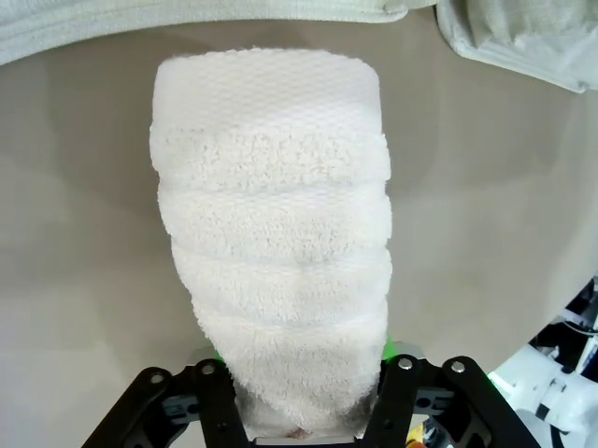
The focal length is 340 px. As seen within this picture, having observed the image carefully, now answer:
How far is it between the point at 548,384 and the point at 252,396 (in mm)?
634

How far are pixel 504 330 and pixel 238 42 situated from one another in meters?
0.348

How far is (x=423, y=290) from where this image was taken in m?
0.216

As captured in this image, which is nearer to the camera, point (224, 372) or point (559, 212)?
point (224, 372)

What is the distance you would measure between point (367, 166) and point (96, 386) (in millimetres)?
162

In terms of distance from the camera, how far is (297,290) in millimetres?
87

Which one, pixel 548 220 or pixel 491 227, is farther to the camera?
pixel 548 220

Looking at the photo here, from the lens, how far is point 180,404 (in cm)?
9.0

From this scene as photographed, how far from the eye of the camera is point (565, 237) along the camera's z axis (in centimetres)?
32.9

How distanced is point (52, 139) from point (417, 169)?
18.5cm

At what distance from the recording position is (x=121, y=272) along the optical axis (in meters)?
0.132

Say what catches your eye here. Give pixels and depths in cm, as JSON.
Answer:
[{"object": "table", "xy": [486, 243], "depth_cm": 23.9}, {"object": "cream towel", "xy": [276, 253], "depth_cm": 8.4}]

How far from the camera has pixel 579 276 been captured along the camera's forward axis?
40.5cm

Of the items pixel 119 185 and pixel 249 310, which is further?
pixel 119 185

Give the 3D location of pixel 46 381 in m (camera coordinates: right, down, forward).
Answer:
(-0.127, 0.077, 0.124)

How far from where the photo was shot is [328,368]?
94mm

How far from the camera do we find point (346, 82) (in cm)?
7.8

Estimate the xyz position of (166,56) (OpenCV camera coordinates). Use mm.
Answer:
(-53, -70, 118)
